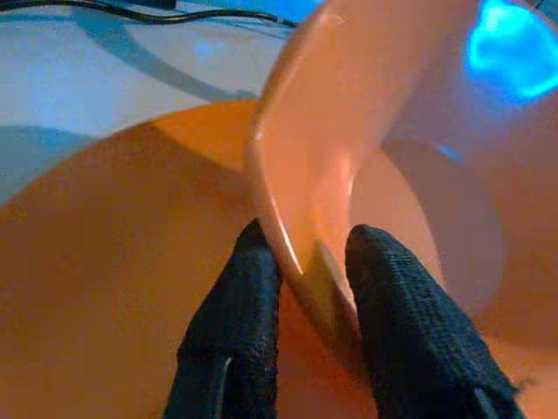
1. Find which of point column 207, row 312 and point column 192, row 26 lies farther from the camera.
point column 192, row 26
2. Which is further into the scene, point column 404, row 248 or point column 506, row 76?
point column 506, row 76
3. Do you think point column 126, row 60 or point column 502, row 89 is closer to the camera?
point column 502, row 89
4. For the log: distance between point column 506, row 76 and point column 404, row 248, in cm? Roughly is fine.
12
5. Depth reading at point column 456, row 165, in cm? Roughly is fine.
17
